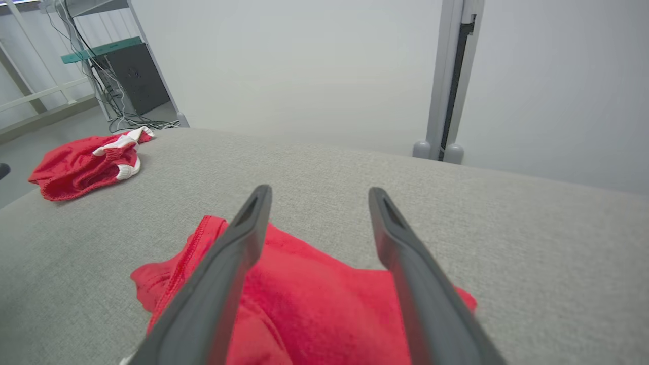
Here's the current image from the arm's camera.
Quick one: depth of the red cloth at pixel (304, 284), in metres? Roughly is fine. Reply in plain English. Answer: Relative to the camera, the red cloth at pixel (304, 284) sits at a depth of 0.15 metres.
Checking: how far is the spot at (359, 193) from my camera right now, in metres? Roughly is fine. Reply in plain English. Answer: The depth of the spot at (359, 193) is 0.28 metres.
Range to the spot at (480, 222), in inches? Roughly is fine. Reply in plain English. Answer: From where the picture was taken, the spot at (480, 222) is about 9 inches away.
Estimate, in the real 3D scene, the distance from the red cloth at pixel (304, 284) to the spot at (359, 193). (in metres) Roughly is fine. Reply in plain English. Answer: A straight line from the red cloth at pixel (304, 284) to the spot at (359, 193) would be 0.14 metres long.
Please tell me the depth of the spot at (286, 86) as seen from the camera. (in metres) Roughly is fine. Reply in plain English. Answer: Relative to the camera, the spot at (286, 86) sits at a depth of 0.69 metres.
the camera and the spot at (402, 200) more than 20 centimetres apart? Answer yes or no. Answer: yes
